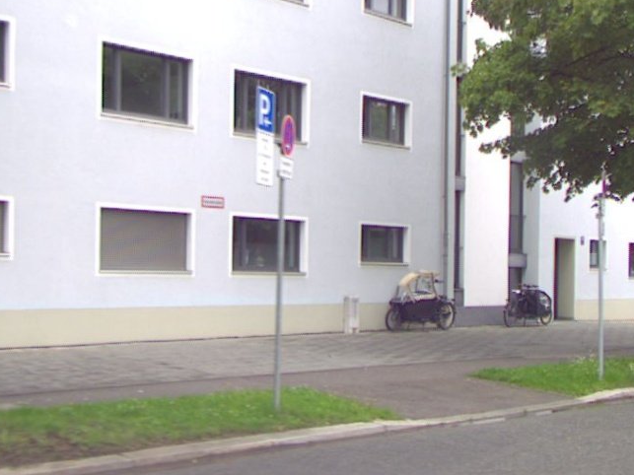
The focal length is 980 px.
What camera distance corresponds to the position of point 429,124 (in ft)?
80.1

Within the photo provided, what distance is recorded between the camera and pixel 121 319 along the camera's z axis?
57.4ft

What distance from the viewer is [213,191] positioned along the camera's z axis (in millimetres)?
19183

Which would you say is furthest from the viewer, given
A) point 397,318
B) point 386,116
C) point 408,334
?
point 386,116

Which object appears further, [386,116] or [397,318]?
[386,116]

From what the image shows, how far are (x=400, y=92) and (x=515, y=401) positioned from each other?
39.9ft

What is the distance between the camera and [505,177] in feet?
90.4

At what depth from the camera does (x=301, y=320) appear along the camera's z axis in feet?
68.9

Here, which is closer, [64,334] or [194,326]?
[64,334]

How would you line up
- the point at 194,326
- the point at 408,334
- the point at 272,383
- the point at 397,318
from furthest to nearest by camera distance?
1. the point at 397,318
2. the point at 408,334
3. the point at 194,326
4. the point at 272,383

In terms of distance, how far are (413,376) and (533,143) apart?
7486mm

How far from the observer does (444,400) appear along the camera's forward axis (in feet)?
40.3

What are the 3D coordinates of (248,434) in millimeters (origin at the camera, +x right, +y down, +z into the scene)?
(-656, 1804, 9248)

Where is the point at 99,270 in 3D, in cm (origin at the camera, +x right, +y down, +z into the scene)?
(-389, 56, 1719)

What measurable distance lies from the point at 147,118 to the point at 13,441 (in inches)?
424

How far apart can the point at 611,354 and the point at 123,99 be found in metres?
10.9

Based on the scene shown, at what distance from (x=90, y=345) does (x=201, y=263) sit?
138 inches

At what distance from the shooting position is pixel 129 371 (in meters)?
12.9

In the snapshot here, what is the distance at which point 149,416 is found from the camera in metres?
9.52

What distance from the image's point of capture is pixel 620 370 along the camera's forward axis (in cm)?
1480

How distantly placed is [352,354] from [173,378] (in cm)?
469

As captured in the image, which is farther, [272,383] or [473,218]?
[473,218]

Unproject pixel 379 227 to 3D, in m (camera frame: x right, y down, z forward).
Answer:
(1.55, -0.25, 25.42)
